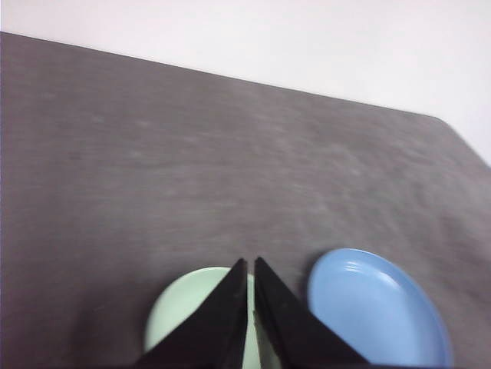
Prompt: lateral offset of the plate at [377, 312] from the gripper fingers? Roughly is fine.
Response: Right 7 in

Prompt: tcp to the plate at [377, 312] along the approach axis, how far
Roughly is fine.
Response: Approximately 11 in

